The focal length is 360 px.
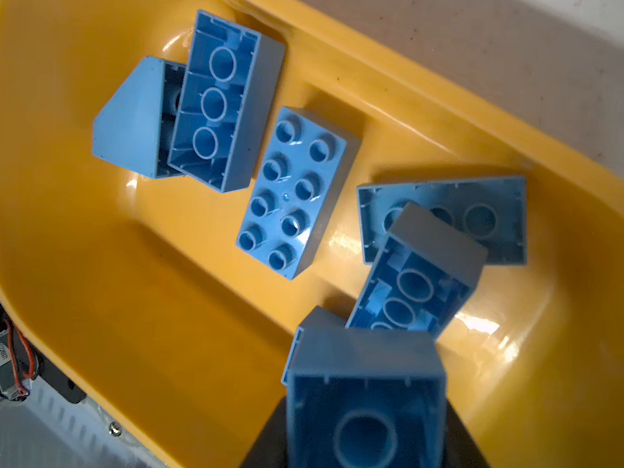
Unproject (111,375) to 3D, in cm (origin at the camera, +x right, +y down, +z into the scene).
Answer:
(-8.4, 5.6, 17.6)

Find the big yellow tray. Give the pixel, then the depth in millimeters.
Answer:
[60,55], 161 millimeters

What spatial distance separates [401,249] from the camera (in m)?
0.119

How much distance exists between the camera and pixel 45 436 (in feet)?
1.077

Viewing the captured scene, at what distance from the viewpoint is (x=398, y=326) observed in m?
0.128

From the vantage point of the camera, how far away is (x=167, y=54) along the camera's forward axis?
0.614 feet

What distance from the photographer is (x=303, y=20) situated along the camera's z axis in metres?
0.091

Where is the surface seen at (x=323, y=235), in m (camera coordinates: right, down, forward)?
(0.007, 0.000, 0.176)

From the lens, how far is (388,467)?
74mm

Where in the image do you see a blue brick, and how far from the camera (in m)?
[362, 426], 0.076 m

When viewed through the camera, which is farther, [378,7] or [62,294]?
[62,294]

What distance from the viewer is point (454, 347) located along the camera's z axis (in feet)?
0.526

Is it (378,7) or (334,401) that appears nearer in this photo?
(334,401)

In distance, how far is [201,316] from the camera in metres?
0.210

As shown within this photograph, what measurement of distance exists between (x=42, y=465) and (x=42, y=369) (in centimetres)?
9.9

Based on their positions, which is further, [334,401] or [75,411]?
[75,411]

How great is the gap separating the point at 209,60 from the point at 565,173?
14.7 cm

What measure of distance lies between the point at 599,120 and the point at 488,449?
12.9 cm

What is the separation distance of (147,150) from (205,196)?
0.130 feet

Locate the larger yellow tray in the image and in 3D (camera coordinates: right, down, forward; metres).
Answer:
(477, 328), at (0.072, 0.038, 0.153)
